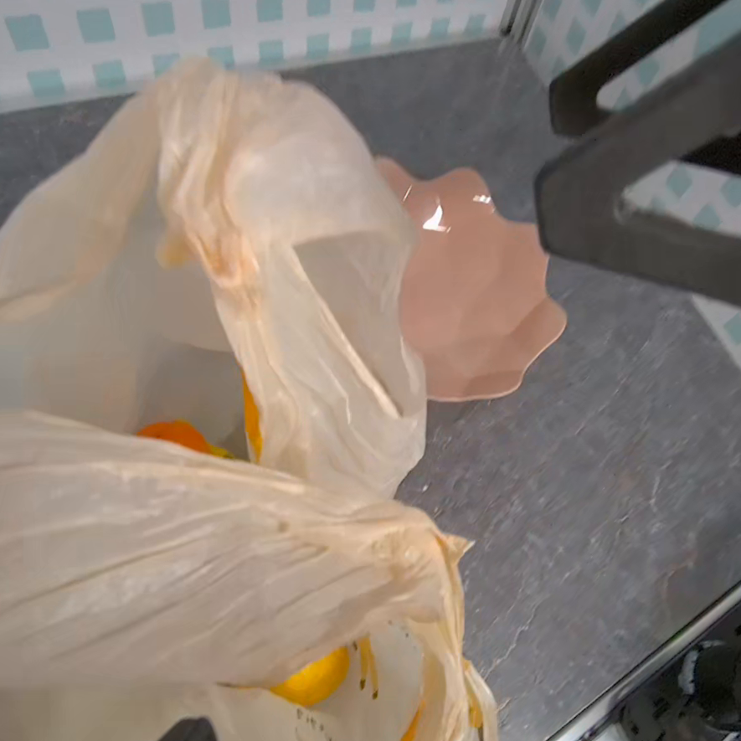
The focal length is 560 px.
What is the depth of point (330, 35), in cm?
69.0
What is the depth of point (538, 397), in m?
0.579
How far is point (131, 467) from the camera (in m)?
0.121
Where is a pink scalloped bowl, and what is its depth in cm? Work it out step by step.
Position in the image: (525, 334)
Edge pixels: (460, 168), (496, 397)
Apparent span = √((496 − 460)² + (397 − 168)²) = 232 px
Real span ≈ 23.3 cm
Depth = focal length × real span / apparent span = 560 × 23.3 / 232 = 56.2 cm
